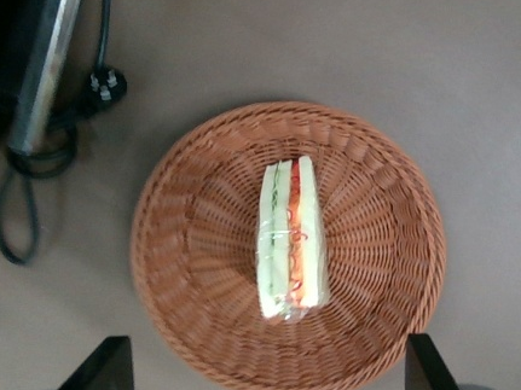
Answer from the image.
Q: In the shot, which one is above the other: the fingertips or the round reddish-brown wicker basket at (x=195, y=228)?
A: In the shot, the round reddish-brown wicker basket at (x=195, y=228) is above the fingertips.
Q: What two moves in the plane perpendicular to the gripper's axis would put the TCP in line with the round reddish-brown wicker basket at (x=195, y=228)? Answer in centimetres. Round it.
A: Shift 12 centimetres to the left and 4 centimetres down.
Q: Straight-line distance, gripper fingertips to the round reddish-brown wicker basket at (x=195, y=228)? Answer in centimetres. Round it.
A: 34 centimetres from the fingertips.
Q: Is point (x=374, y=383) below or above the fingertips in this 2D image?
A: In the 2D image, point (x=374, y=383) is below the fingertips.
